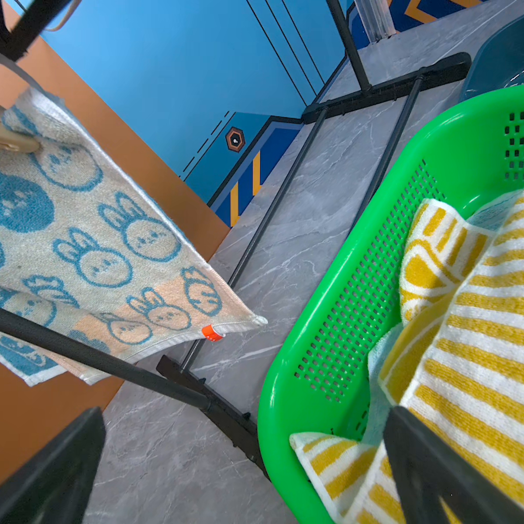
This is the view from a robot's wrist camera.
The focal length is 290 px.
Ignoring sideways offset, the basket seen at (x=335, y=272) is ahead of the fingertips along the tool axis by eighteen centimetres.
Relative to my fingers, the basket seen at (x=335, y=272) is on my right.
